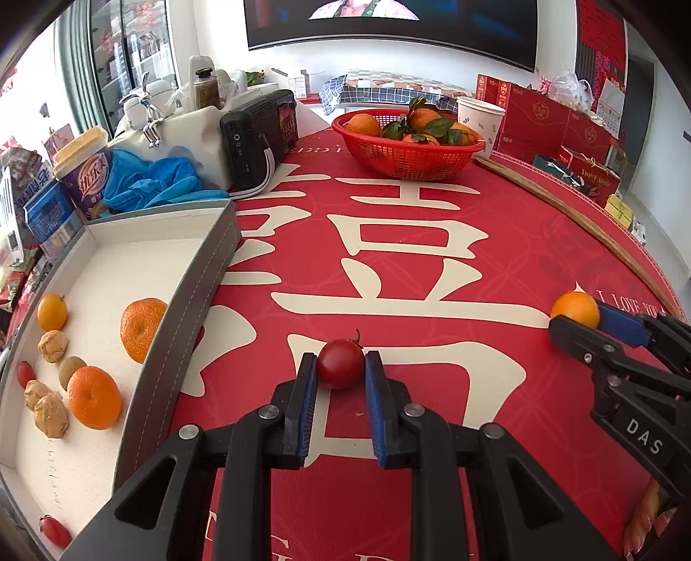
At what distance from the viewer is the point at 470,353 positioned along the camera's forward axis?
12.7 cm

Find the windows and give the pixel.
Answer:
[121, 65]

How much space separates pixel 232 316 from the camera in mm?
150

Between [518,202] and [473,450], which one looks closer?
[473,450]

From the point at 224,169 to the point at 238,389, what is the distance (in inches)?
8.28

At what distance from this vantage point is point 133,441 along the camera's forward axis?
74mm

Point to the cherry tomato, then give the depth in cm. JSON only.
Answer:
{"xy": [340, 364], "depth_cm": 10.9}

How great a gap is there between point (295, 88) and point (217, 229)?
164.0 cm

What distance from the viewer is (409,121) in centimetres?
21.5

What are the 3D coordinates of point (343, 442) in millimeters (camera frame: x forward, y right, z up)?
(104, 2, -65)

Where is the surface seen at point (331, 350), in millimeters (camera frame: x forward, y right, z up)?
(113, -3, -24)

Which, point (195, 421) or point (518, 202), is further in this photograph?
point (518, 202)

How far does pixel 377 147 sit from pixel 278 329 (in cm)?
17.9

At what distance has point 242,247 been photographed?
0.621ft

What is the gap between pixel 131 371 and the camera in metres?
0.12

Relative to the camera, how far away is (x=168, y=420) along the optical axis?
0.339ft

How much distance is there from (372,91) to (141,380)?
4.956ft

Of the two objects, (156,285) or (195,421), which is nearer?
(195,421)

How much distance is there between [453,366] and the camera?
0.407 ft

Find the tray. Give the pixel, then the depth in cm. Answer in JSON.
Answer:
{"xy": [186, 328], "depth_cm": 12.6}
